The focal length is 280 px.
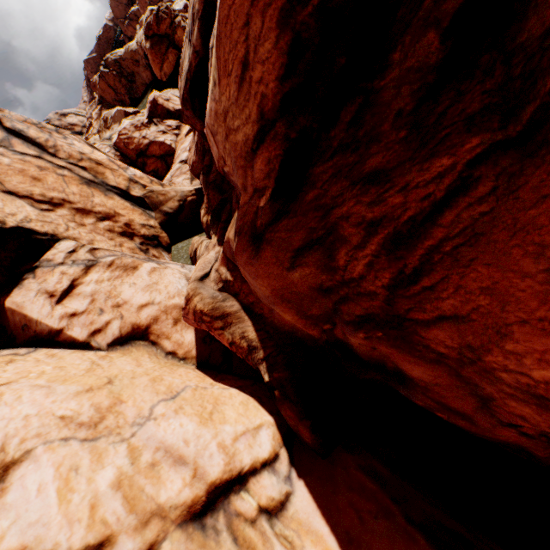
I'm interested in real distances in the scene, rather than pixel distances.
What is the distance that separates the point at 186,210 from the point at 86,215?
20.8ft

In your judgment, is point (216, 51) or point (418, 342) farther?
point (216, 51)

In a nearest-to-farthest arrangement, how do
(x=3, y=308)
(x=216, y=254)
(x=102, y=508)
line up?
(x=102, y=508) → (x=216, y=254) → (x=3, y=308)

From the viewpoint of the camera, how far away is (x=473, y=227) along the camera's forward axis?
3324mm

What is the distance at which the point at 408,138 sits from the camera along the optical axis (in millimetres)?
3838

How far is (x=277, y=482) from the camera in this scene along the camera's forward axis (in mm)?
6094

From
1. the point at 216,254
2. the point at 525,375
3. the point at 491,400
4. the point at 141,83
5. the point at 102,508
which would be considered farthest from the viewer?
the point at 141,83

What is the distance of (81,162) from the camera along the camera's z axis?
17.6m

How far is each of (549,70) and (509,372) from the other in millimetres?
3003

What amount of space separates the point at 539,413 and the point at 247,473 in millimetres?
5520

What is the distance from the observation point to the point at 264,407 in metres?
7.43

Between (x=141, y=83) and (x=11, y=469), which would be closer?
(x=11, y=469)

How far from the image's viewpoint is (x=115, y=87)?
71062mm

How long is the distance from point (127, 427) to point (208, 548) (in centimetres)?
320

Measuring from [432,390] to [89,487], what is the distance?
22.0ft

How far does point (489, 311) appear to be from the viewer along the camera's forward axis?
3.10 m

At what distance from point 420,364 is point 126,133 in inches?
1439

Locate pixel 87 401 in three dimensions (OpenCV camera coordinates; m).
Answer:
(-4.94, 3.33, 7.23)

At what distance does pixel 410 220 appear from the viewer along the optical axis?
11.7 feet

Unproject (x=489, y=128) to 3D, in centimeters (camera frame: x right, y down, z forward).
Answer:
(242, -166, 311)

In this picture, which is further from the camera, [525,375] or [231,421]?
[231,421]

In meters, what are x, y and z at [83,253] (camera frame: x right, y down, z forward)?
(-8.54, -0.94, 12.29)

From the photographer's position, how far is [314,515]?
5.54 meters
